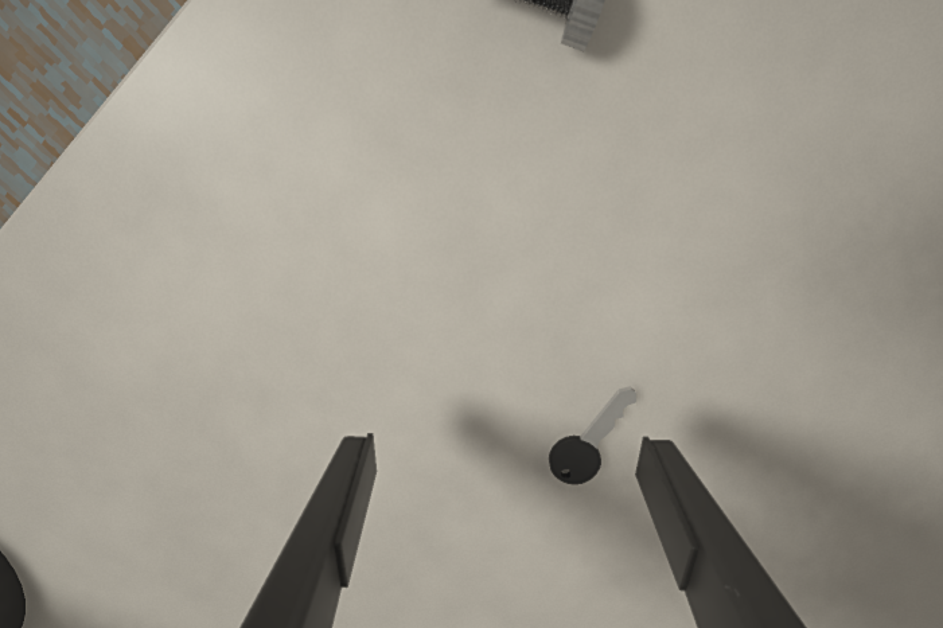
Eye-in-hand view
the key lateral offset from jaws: Right: 3.1 centimetres.
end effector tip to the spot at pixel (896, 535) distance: 16.7 centimetres.
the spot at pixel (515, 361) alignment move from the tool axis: Right: 0.5 centimetres / up: 0.8 centimetres.
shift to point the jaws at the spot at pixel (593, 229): Right: 2.9 centimetres / up: 5.4 centimetres.
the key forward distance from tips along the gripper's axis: 3.0 centimetres.
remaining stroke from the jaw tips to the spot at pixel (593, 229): 4.5 centimetres.
